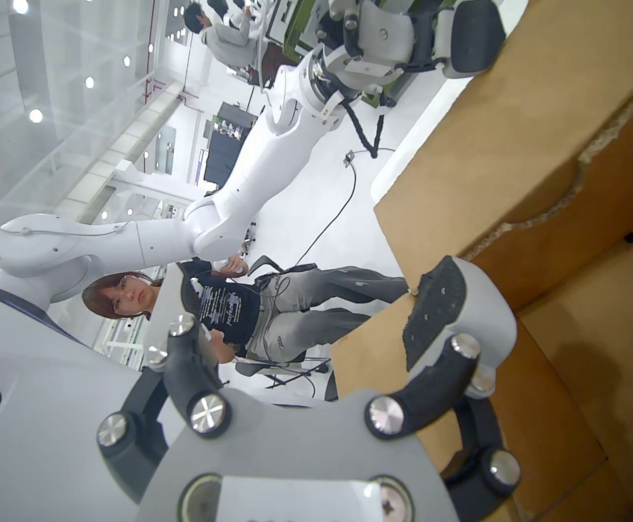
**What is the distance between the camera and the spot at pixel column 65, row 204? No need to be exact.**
Its depth is about 3.6 m.

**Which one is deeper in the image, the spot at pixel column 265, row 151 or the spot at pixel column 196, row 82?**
The spot at pixel column 196, row 82 is further.

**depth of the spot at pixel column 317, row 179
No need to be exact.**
2.4 m from the camera.

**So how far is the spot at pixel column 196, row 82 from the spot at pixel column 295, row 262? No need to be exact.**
roughly 5.0 m

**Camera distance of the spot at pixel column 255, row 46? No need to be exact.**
Estimated at 2.0 m.

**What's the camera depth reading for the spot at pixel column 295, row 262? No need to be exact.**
Roughly 2.3 m.

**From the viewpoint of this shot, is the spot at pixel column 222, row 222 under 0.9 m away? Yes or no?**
Yes.

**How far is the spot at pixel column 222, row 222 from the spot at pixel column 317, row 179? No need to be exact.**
Around 2.1 m.

